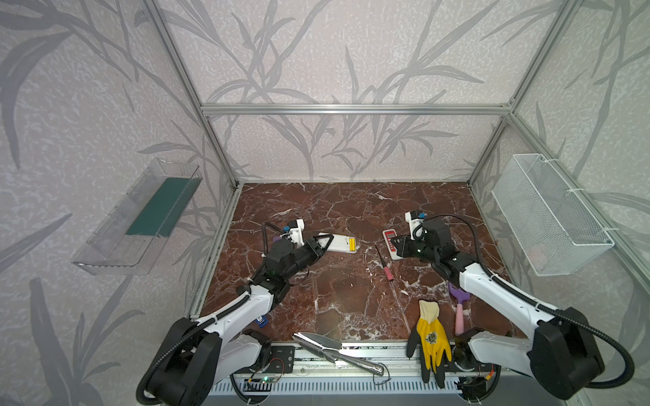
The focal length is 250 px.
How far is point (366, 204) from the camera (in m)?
1.166
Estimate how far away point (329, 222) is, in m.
1.099
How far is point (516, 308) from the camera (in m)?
0.473
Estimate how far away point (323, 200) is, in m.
1.179
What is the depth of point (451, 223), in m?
1.094
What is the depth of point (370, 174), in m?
1.263
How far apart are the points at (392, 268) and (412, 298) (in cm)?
12.8
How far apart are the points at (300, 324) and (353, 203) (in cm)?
55.8
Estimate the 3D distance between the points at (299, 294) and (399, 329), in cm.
35.9
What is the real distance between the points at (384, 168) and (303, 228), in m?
0.620
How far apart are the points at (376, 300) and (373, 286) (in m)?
0.050
